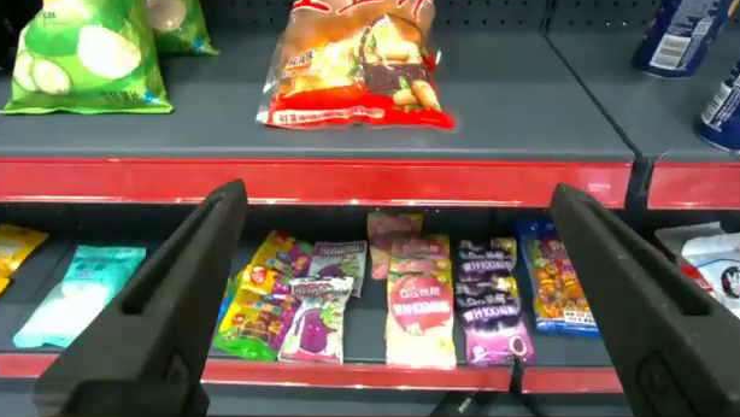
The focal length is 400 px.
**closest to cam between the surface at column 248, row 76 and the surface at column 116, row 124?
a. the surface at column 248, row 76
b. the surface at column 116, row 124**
b. the surface at column 116, row 124

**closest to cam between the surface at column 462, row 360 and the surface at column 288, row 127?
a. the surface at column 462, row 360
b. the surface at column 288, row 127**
b. the surface at column 288, row 127

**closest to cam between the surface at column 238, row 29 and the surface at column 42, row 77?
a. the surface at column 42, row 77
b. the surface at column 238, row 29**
a. the surface at column 42, row 77

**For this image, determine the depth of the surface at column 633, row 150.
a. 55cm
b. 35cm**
b. 35cm

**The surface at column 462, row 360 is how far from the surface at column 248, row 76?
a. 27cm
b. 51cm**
b. 51cm

